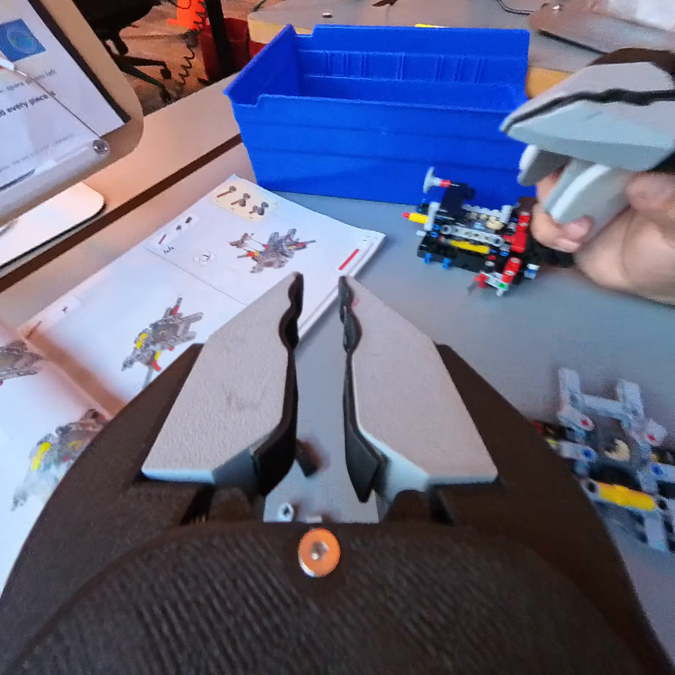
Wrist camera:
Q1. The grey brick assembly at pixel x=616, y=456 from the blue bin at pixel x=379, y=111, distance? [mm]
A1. Roughly 287 mm

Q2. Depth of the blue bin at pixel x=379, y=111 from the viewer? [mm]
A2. Roughly 276 mm

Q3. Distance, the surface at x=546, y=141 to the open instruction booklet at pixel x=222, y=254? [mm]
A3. Roughly 256 mm

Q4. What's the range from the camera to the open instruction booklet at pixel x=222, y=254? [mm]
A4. Roughly 310 mm

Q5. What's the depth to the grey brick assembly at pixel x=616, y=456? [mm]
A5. Roughly 200 mm

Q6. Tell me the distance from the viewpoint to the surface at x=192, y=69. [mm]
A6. Roughly 2244 mm

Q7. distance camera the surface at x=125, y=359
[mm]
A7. Roughly 248 mm

